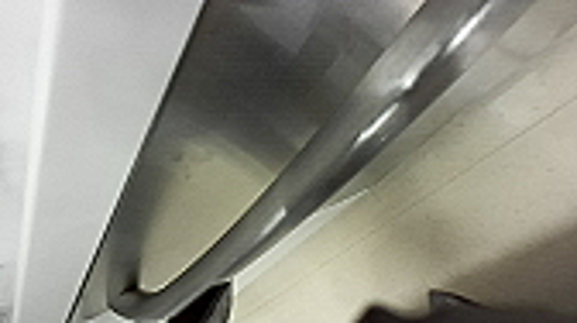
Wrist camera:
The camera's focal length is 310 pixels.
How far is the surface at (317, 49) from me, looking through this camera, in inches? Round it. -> Maybe 7 inches.
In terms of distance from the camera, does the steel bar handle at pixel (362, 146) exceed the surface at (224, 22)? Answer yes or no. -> yes
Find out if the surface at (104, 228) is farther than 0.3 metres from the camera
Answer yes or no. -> no
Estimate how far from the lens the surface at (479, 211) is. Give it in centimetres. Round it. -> About 77 centimetres from the camera.
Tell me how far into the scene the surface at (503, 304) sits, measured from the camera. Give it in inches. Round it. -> I'd say 28 inches.
